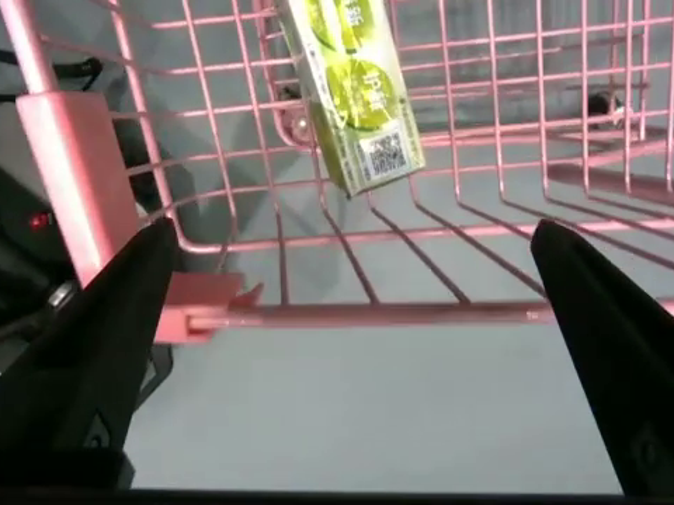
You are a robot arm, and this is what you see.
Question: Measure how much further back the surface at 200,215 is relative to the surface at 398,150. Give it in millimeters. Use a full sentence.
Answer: The depth offset of the surface at 200,215 relative to the surface at 398,150 is 657 mm.

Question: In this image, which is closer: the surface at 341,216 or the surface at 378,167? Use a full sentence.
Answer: Looking at the surface at 341,216 and the surface at 378,167, what sits nearer the lens is the surface at 378,167.

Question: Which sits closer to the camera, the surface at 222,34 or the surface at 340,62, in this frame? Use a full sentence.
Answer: Of the surface at 222,34 and the surface at 340,62, the one in front from the camera's view is the surface at 340,62.

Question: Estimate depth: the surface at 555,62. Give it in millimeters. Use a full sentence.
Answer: The picture puts the surface at 555,62 at a depth of 775 mm.

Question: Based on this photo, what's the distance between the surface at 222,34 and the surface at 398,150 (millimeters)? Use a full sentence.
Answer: From the surface at 222,34 to the surface at 398,150 it is 706 mm.

